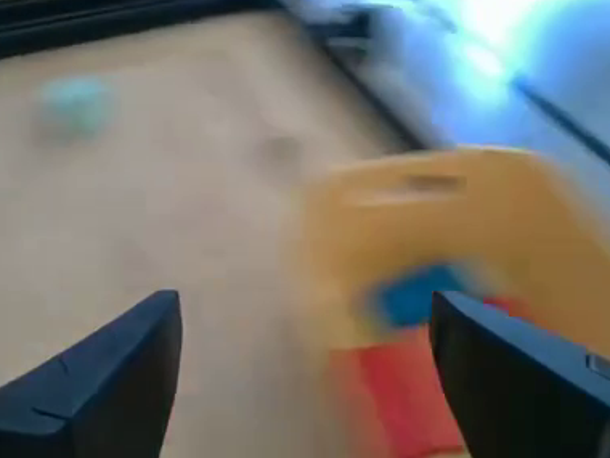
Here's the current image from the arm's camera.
Along the line the hand is pointing, how far ahead of the fingertips does the red block located at 397,389 lie? -> 10.5 centimetres.
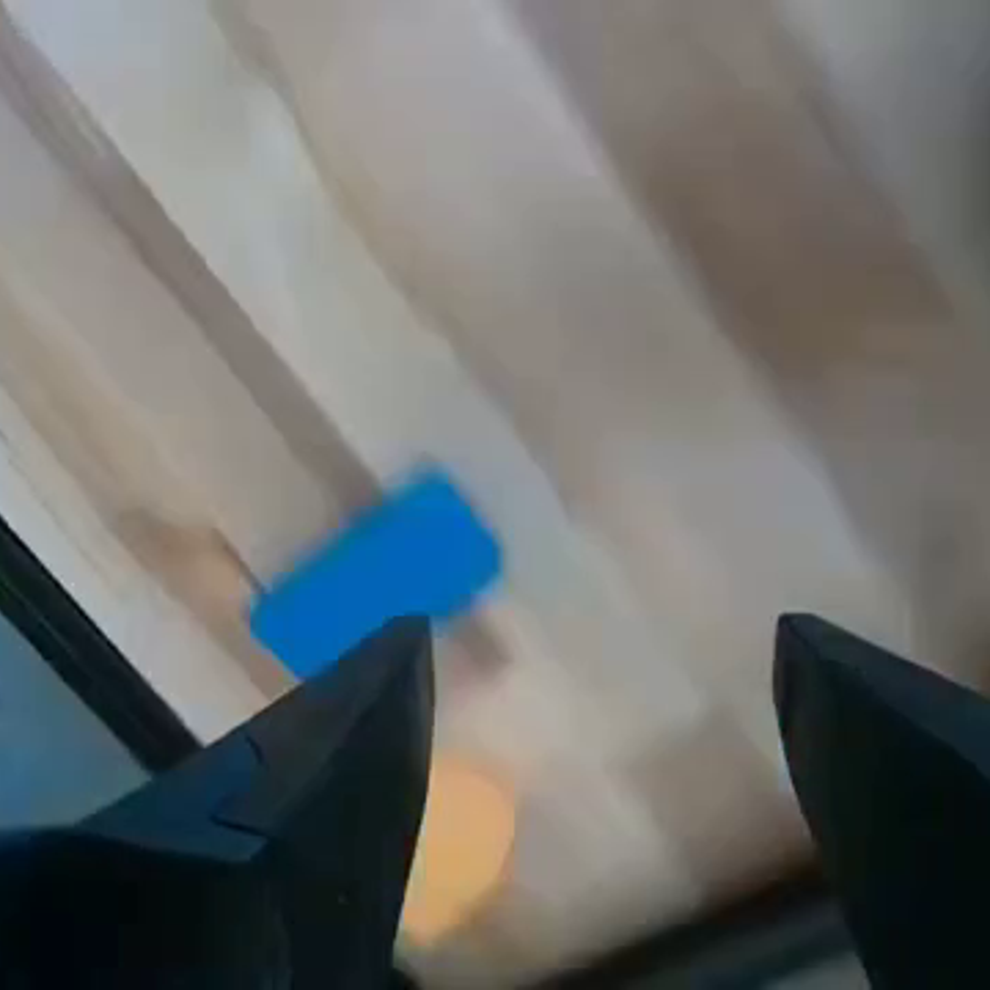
Along the line the hand is pointing, how far ahead of the fingertips does the blue block located at 369,576 lie? -> 9.8 centimetres.
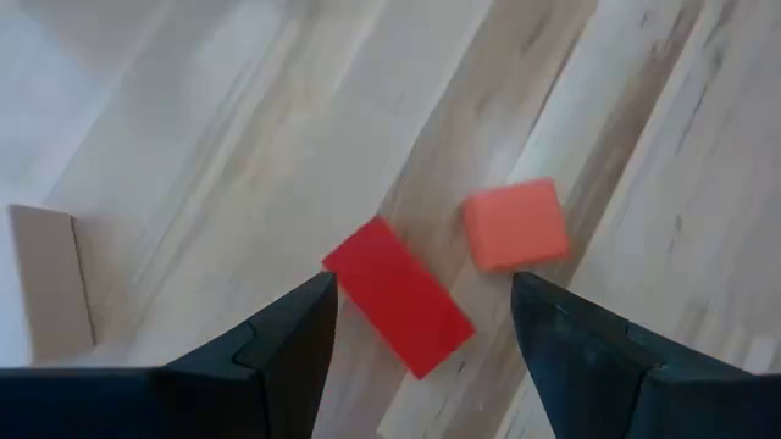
Along the line the hand is pointing, how far ahead of the fingertips does the red block lie? -> 3.7 centimetres.
